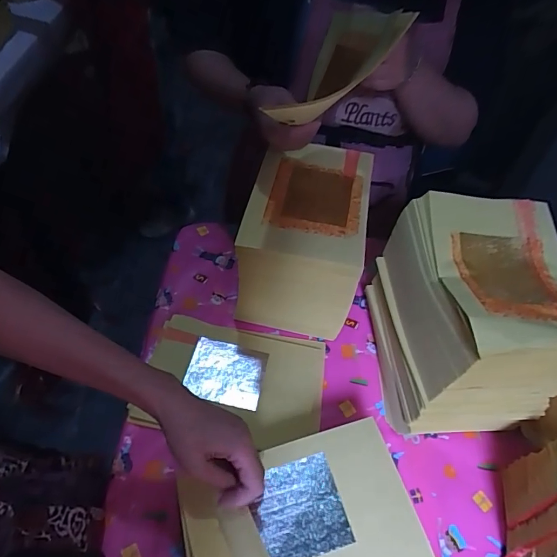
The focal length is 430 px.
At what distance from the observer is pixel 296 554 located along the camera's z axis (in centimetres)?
42.1

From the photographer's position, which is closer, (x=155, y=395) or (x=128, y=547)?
(x=155, y=395)

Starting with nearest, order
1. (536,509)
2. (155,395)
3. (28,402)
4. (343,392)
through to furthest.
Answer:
(155,395), (536,509), (343,392), (28,402)

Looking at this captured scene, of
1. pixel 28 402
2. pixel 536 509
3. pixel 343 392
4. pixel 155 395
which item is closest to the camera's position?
pixel 155 395

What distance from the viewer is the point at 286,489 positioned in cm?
45.3

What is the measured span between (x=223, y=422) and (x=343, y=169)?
397 mm

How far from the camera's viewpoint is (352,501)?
0.452 m

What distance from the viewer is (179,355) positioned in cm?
62.7

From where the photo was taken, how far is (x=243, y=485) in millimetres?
400

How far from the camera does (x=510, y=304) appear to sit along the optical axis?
1.467 ft

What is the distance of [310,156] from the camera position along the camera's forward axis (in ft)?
2.092

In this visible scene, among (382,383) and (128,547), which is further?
(382,383)

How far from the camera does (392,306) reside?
0.599 meters

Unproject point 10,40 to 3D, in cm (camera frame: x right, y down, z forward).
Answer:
(-59.9, -53.1, 95.6)

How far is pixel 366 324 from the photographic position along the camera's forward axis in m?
0.686

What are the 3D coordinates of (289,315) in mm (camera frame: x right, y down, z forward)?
(16, 54, 623)

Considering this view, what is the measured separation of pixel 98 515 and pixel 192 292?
330 mm

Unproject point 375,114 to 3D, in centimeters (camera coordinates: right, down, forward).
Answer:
(14.8, -24.9, 64.9)

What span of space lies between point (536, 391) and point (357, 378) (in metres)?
0.224

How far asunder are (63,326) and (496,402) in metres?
0.474

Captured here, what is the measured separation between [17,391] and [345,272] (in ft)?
4.042

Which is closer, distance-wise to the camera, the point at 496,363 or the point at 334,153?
the point at 496,363

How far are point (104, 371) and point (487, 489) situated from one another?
493 mm
